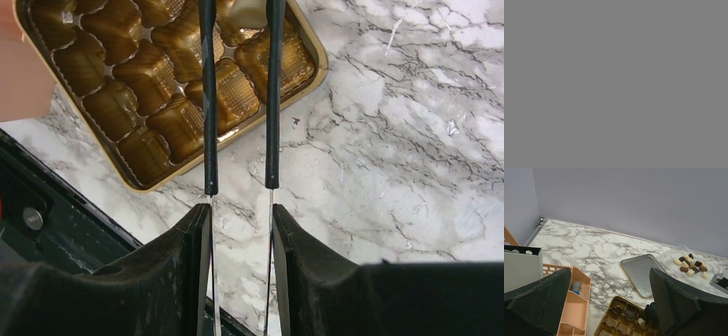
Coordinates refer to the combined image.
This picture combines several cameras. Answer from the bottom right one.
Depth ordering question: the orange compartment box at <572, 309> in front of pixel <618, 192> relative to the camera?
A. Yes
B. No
A. Yes
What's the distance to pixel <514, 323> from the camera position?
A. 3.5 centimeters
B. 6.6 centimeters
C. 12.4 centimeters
B. 6.6 centimeters
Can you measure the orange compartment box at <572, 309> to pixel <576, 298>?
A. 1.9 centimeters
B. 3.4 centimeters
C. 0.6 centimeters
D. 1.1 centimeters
B. 3.4 centimeters
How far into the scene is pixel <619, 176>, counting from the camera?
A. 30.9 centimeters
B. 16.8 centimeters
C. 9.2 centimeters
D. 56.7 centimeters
D. 56.7 centimeters
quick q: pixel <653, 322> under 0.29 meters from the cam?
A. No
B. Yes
A. No
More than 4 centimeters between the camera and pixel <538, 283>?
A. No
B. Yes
B. Yes
